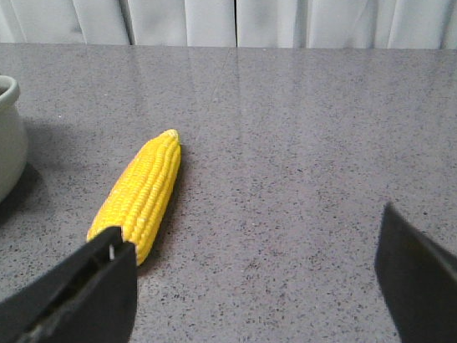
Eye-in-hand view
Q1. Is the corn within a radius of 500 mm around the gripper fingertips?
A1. Yes

